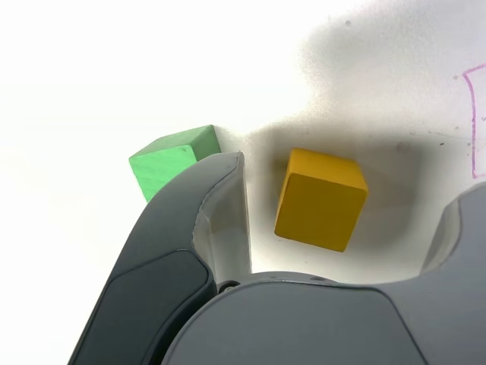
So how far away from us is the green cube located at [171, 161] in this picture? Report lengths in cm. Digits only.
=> 15.9
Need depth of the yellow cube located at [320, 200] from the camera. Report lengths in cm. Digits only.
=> 15.2
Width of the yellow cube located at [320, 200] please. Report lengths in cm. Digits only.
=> 4.1
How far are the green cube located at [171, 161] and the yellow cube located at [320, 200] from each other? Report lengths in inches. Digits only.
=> 3.2
